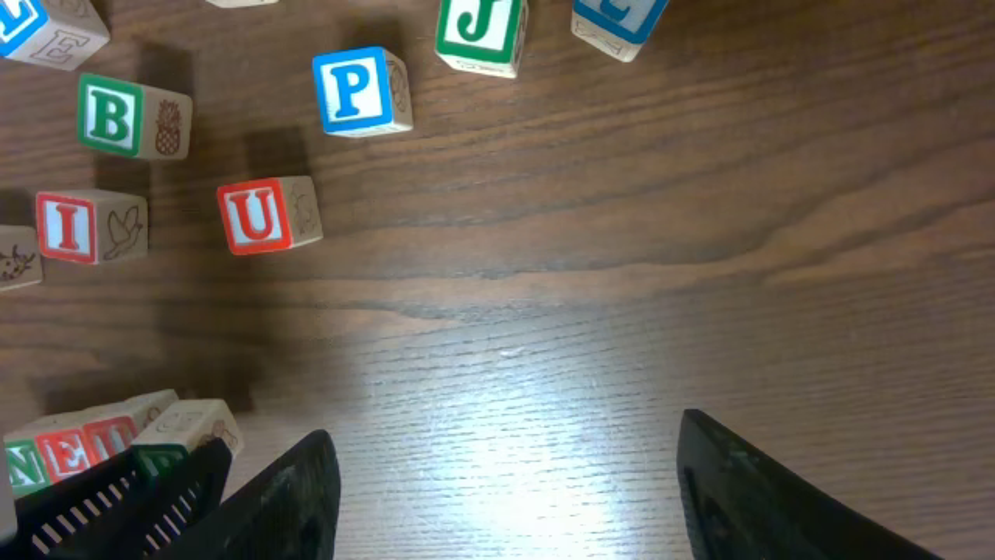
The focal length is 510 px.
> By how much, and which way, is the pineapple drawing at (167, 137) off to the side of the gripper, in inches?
For the pineapple drawing at (167, 137): 5.9 in to the left.
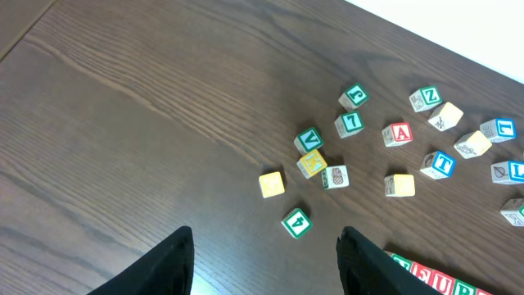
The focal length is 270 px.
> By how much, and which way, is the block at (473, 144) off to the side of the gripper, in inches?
For the block at (473, 144): 12.6 in to the right.
